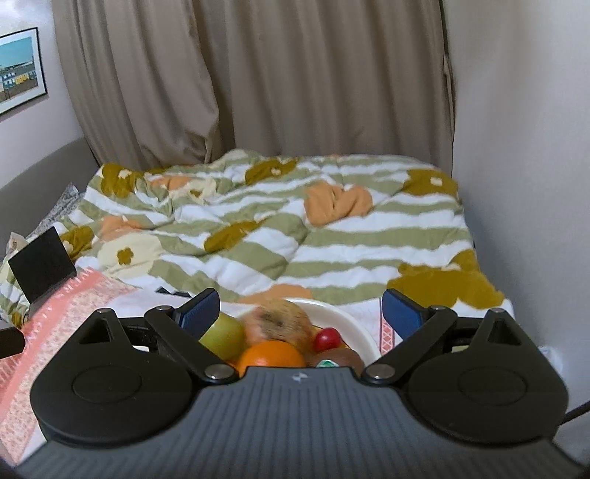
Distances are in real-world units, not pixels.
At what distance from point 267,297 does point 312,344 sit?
0.325m

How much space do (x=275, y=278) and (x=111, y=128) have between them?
1.485 metres

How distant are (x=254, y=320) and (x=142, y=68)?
1442 millimetres

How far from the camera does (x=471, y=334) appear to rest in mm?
77

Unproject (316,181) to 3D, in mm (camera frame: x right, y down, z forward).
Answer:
(65, -160, 980)

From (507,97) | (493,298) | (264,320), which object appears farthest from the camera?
(507,97)

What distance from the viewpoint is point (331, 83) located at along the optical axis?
1.136m

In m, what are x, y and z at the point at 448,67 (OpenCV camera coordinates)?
(0.630, -0.666, 0.889)

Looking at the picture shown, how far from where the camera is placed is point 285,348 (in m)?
0.219

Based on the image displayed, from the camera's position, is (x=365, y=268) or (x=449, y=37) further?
(x=449, y=37)

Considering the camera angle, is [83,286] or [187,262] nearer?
[83,286]

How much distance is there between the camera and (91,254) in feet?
2.688

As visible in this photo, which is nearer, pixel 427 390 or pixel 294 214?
pixel 427 390

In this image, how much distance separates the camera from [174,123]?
4.241 feet

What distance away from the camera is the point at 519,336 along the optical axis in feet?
0.202

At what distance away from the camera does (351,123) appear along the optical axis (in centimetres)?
125.9

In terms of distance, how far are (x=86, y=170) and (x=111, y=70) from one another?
0.660 meters

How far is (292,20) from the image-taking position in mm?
991

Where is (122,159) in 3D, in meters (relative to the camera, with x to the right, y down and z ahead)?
(-1.117, -0.426, 1.456)

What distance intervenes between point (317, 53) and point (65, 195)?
1571 millimetres

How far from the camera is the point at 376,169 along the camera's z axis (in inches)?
41.36

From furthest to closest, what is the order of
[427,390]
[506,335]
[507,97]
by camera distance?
[507,97], [506,335], [427,390]

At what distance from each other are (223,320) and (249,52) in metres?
1.252
